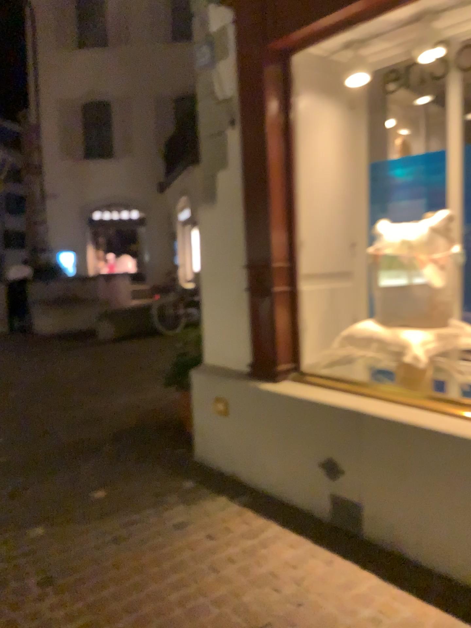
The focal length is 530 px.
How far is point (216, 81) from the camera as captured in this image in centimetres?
350

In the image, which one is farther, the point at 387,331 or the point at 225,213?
the point at 225,213

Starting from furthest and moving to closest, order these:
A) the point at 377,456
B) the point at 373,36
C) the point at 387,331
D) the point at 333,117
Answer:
1. the point at 333,117
2. the point at 373,36
3. the point at 387,331
4. the point at 377,456

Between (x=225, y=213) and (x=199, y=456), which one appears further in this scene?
(x=199, y=456)

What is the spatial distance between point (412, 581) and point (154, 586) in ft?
3.85

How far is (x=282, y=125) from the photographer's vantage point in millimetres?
3424

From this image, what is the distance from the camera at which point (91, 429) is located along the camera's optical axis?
15.4 ft

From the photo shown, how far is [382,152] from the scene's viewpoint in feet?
14.1

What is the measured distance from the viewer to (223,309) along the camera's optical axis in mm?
3686

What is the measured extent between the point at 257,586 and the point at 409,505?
80 centimetres

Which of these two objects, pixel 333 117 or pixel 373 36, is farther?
pixel 333 117

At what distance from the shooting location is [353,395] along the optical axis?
2930 millimetres

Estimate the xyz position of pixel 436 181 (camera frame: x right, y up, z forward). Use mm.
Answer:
(1269, 788, 3348)

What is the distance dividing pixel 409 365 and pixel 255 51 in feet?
6.71

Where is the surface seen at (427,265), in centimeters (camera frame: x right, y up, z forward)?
(109, 24, 301)

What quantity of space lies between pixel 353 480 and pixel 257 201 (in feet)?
5.66

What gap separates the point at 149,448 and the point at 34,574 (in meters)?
1.57

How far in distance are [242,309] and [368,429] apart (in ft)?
3.81

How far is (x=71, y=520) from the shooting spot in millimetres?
3158

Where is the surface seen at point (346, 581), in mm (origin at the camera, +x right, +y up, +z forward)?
(505, -1242, 2416)

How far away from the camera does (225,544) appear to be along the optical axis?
9.08 feet

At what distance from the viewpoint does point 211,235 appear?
3.75 meters

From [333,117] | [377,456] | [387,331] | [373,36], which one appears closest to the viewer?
[377,456]
